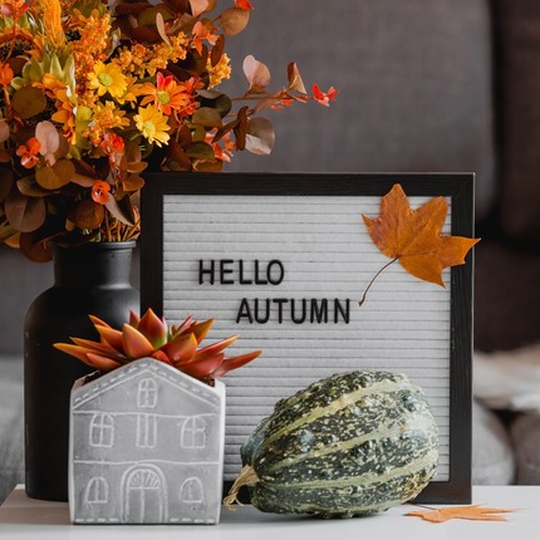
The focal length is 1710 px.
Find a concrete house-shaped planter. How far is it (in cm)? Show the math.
Position in the image: (146, 447)
Edge pixels: (117, 523), (176, 369)
Apparent size = √((176 - 117)² + (523 - 369)²) = 165 px
Physical size ≈ 11.7 cm
Distance = focal length · physical size / apparent size = 1710 · 11.7 / 165 = 121.3 cm
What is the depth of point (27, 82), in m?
1.26
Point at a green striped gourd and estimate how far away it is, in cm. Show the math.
Position in the image: (342, 447)
Edge pixels: (226, 497), (435, 422)
Apparent size = √((435 - 226)² + (497 - 422)²) = 222 px
Physical size ≈ 15.9 cm
Distance = focal length · physical size / apparent size = 1710 · 15.9 / 222 = 122.5 cm
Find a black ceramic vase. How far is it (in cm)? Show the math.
Position in the image: (59, 369)
Edge pixels: (29, 495), (97, 244)
Apparent size = √((97 - 29)² + (495 - 244)²) = 260 px
Physical size ≈ 20.3 cm
Distance = focal length · physical size / apparent size = 1710 · 20.3 / 260 = 133.5 cm
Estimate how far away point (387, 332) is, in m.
1.31
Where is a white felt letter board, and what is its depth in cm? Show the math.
Position in the image: (314, 293)
Edge pixels: (143, 197), (470, 378)
Apparent size = √((470 - 143)² + (378 - 197)²) = 374 px
Physical size ≈ 28.6 cm
Distance = focal length · physical size / apparent size = 1710 · 28.6 / 374 = 130.8 cm
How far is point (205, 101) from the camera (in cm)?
136.4
